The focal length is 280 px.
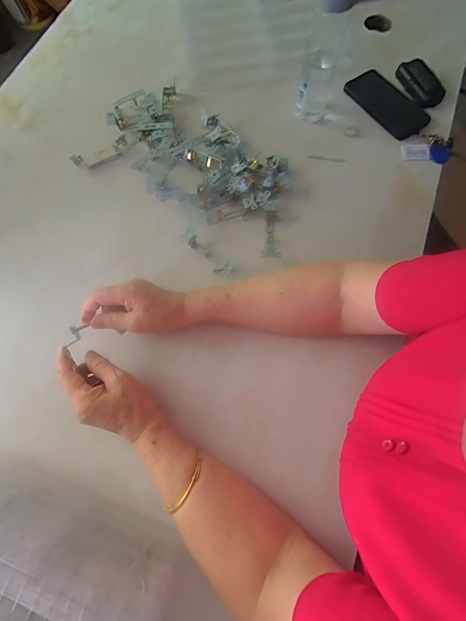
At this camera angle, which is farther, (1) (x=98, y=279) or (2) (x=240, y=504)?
(1) (x=98, y=279)

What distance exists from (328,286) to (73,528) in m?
0.394

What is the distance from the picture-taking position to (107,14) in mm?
694

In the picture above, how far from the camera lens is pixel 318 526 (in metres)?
0.333

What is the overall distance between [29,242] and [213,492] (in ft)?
1.611

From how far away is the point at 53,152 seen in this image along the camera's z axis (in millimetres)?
552

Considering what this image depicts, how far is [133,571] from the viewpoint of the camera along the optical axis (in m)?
0.286

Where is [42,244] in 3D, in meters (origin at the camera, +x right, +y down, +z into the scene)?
(-0.328, -0.113, 0.489)

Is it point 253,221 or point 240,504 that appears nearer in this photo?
point 240,504

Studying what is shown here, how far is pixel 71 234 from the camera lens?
49.2 centimetres

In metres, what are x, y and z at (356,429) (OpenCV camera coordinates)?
(0.133, 0.128, 0.307)

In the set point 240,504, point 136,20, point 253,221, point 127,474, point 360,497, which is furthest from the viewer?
point 136,20

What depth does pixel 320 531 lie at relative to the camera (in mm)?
330

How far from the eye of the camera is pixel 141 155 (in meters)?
0.524

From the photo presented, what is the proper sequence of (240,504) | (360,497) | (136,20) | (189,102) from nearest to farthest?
(360,497), (240,504), (189,102), (136,20)

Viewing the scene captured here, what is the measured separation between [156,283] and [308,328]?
0.259 metres

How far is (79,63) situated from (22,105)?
155 mm

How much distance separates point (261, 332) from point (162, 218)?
9.85 inches

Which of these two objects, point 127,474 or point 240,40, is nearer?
point 127,474

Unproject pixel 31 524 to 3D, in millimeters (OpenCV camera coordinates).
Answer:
(-217, 230, 306)

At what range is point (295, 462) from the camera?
36.7cm

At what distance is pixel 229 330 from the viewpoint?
42.4 centimetres
